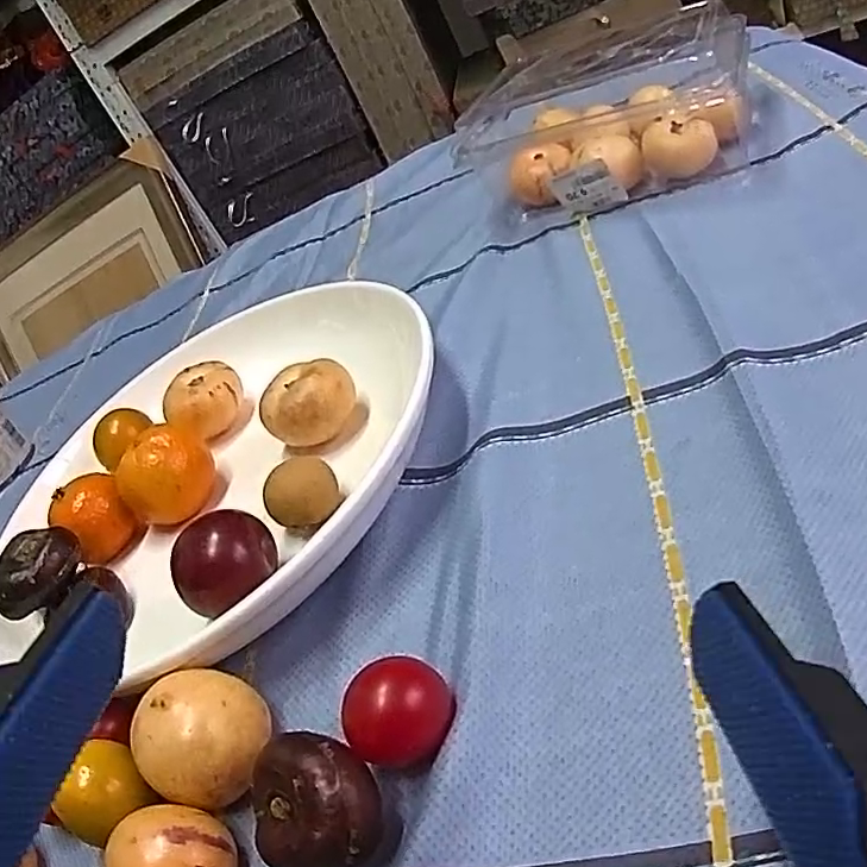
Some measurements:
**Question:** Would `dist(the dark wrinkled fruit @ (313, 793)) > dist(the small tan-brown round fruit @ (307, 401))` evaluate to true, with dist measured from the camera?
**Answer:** no

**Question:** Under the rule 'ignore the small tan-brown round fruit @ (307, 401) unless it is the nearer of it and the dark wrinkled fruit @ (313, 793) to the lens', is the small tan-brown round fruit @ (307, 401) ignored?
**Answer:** yes

